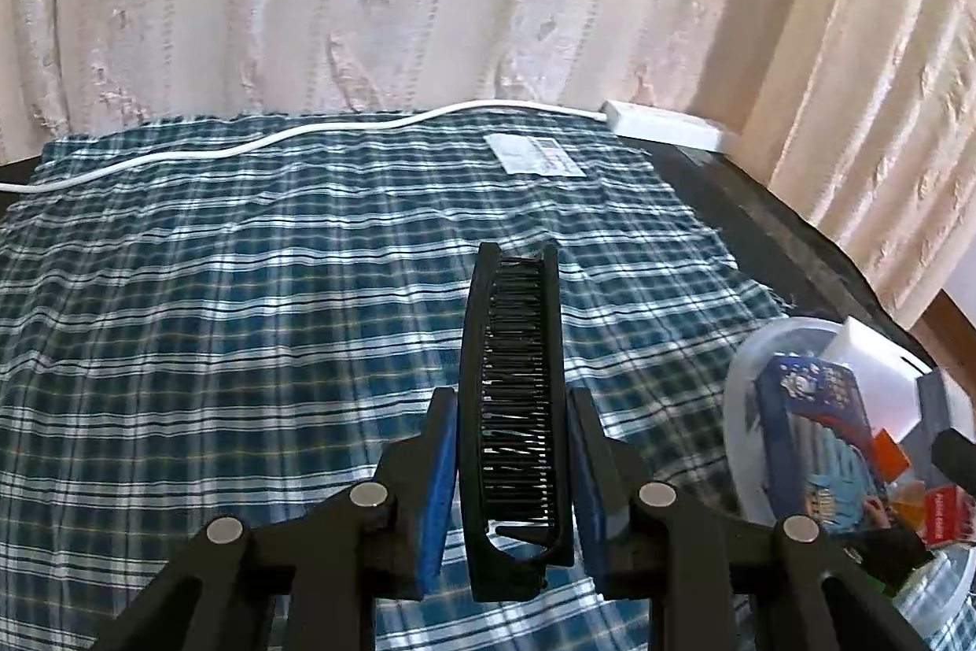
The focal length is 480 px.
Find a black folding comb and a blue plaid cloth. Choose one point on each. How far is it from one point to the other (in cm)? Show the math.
Black folding comb: at (513, 438), depth: about 10.5 cm
Blue plaid cloth: at (159, 349), depth: about 21.1 cm
Offset across the image: about 19.0 cm
Depth offset = 21.1 - 10.5 = 10.6 cm
Straight-line distance = sqrt(offset across the image^2 + depth offset^2) = sqrt(19.0^2 + 10.6^2) = 21.8 cm
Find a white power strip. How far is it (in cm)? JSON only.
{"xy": [626, 119], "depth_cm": 53.0}
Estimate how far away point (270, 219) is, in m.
0.30
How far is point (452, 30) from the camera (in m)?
0.42
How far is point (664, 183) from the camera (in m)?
0.46
